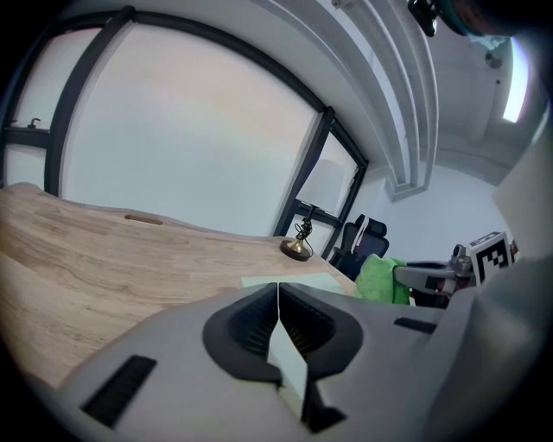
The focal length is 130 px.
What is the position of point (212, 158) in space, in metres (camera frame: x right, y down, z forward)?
(-0.369, -0.362, 0.660)

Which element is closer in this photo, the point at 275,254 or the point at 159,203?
the point at 275,254

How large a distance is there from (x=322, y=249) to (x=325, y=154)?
45.17 inches

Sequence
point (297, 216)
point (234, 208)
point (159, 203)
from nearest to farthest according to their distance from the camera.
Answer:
point (159, 203) → point (234, 208) → point (297, 216)

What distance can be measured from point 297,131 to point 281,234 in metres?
0.808

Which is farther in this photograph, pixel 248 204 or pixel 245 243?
pixel 248 204

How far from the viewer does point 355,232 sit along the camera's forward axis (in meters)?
1.243

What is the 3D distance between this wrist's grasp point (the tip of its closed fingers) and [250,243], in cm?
37.2

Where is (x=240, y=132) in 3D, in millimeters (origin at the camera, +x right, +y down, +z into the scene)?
(-220, -533, 676)

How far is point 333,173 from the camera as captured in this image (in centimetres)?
40.8

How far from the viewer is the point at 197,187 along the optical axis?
67.6cm

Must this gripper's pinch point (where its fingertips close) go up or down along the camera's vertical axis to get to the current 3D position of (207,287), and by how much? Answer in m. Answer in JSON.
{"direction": "down", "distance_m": 0.070}

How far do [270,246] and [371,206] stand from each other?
4.515 feet

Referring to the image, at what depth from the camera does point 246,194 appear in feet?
2.812

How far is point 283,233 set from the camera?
1049 mm

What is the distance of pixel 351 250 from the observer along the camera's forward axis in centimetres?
117.9

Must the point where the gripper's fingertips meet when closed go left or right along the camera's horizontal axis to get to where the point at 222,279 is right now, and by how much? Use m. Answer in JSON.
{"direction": "left", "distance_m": 0.124}

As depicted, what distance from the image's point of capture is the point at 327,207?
41.6cm

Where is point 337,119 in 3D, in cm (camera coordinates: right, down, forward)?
(52.0, -88.7, 90.3)

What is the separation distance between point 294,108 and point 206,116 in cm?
60.5

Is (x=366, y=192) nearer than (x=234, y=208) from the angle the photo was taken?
No

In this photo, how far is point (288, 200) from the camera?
100.8cm

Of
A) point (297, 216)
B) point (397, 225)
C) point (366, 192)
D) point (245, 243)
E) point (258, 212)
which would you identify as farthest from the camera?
point (397, 225)

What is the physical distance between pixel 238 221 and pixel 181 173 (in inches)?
18.73

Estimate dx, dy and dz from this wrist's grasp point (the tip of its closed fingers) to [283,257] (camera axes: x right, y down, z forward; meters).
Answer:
(0.015, 0.077, 0.346)

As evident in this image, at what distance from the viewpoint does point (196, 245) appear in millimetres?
314

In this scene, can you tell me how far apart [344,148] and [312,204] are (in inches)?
43.90
